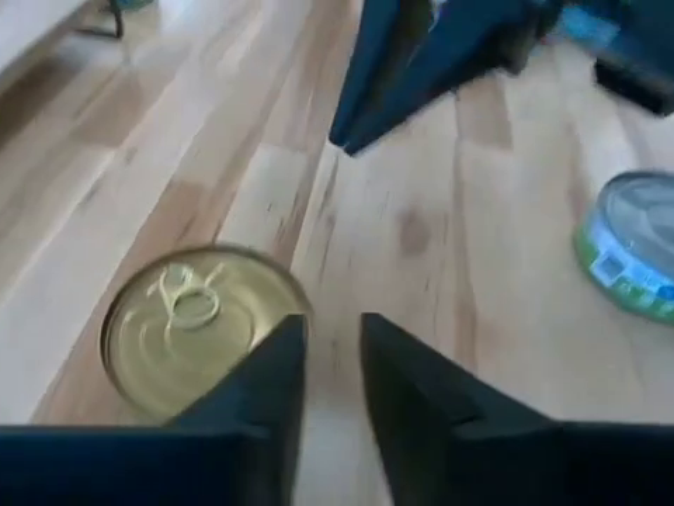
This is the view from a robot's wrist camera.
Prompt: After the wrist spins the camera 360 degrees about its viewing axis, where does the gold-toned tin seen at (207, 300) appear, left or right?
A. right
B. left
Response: B

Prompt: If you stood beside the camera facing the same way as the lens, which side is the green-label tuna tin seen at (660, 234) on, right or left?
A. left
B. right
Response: B

